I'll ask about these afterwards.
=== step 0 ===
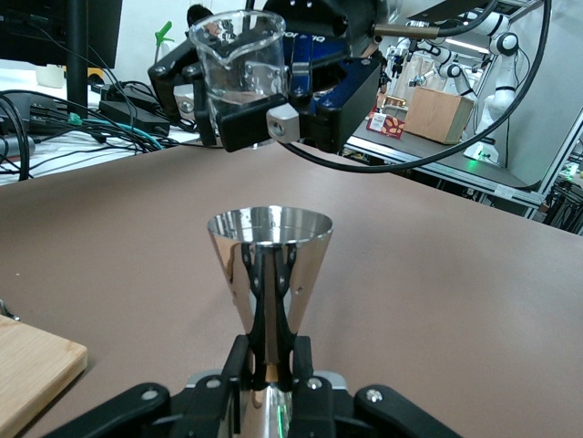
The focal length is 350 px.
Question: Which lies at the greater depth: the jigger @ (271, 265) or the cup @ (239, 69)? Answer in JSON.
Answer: {"value": "cup"}

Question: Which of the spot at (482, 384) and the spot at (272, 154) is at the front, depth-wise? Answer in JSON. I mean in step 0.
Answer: {"value": "spot at (482, 384)"}

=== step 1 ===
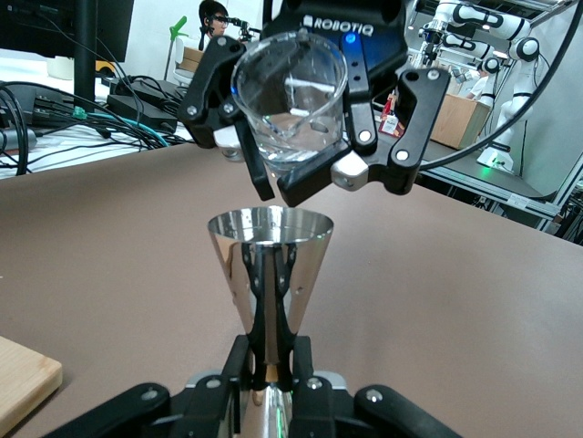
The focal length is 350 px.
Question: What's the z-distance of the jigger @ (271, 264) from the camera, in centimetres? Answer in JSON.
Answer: {"value_cm": 11.5}

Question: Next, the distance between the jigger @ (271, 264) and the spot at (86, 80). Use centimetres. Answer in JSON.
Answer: {"value_cm": 84.9}

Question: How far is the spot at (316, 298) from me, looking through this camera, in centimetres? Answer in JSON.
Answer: {"value_cm": 42.1}

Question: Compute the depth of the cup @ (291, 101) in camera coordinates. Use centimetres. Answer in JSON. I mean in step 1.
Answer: {"value_cm": 18.7}

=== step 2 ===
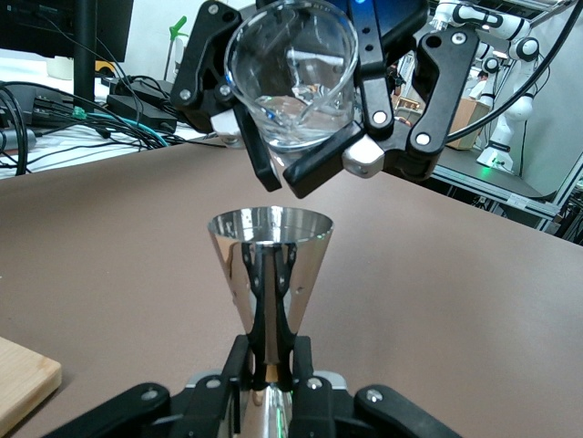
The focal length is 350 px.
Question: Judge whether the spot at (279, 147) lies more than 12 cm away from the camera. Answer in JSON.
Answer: {"value": true}

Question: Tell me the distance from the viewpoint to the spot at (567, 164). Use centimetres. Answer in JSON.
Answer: {"value_cm": 166.0}

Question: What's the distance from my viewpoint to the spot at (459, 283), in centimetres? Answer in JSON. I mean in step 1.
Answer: {"value_cm": 56.5}

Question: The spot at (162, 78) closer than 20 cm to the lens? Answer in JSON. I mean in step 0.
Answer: {"value": false}

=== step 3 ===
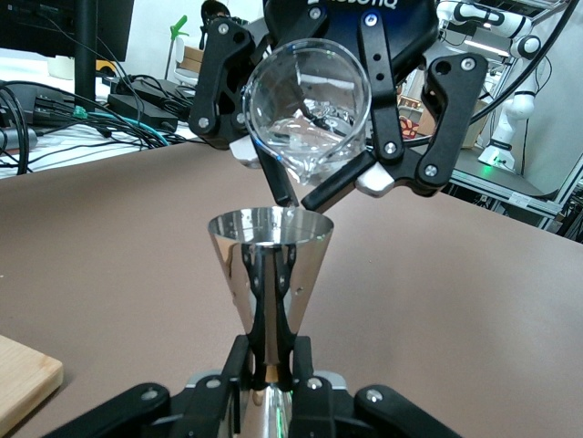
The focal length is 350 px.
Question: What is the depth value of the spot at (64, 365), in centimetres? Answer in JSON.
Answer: {"value_cm": 25.4}

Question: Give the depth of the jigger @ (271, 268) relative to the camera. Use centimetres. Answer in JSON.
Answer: {"value_cm": 11.6}

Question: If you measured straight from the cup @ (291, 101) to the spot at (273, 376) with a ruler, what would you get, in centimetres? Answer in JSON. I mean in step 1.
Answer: {"value_cm": 13.4}

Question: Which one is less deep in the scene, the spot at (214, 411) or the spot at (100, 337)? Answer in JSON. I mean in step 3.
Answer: {"value": "spot at (214, 411)"}

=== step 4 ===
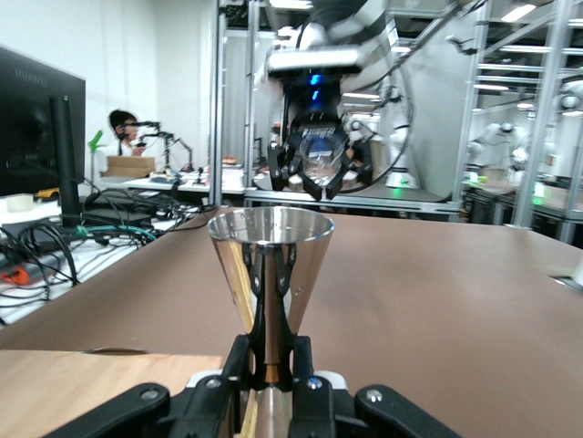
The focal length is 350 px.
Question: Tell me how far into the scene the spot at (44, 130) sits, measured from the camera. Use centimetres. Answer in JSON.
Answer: {"value_cm": 87.9}

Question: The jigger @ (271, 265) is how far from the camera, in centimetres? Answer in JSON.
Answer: {"value_cm": 11.7}

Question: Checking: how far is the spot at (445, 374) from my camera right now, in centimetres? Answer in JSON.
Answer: {"value_cm": 41.4}

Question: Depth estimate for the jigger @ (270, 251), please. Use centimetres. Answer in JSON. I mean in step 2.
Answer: {"value_cm": 11.5}

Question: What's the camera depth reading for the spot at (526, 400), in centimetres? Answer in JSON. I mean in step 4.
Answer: {"value_cm": 37.8}

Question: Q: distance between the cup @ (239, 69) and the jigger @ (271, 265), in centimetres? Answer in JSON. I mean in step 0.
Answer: {"value_cm": 13.2}

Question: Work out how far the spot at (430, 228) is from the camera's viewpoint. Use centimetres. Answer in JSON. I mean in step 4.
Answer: {"value_cm": 124.6}

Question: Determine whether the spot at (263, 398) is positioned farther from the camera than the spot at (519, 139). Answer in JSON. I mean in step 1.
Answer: {"value": false}

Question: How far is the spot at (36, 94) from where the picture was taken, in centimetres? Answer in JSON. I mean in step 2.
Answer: {"value_cm": 65.6}

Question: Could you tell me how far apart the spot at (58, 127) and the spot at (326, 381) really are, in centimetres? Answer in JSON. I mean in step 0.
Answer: {"value_cm": 75.5}

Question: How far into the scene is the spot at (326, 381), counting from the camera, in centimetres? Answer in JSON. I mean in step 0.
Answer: {"value_cm": 12.0}

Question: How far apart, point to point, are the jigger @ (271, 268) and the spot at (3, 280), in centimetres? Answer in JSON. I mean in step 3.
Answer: {"value_cm": 31.5}

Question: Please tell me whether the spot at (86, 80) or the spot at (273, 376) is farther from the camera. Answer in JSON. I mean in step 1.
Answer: {"value": "spot at (86, 80)"}

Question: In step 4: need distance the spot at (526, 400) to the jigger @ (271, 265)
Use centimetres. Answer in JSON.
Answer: {"value_cm": 40.8}

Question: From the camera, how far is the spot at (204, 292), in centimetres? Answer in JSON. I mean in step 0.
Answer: {"value_cm": 37.4}

